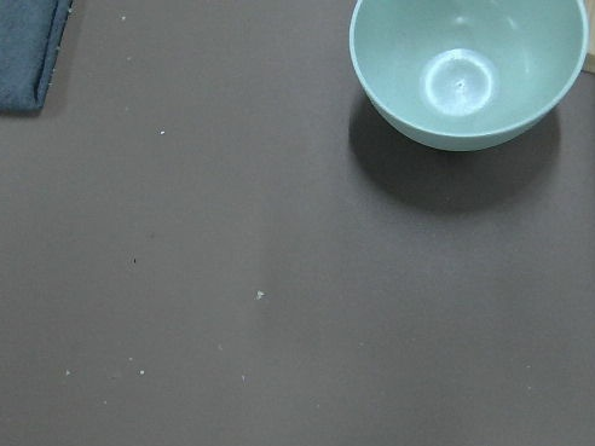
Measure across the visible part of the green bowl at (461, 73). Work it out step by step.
Real size ≈ 12.2 cm
Edges: (357, 75), (577, 75)
Size in the image = 577 − 357 = 220 px
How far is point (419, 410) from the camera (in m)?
0.331
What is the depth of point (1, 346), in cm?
36.7
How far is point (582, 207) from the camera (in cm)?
34.8
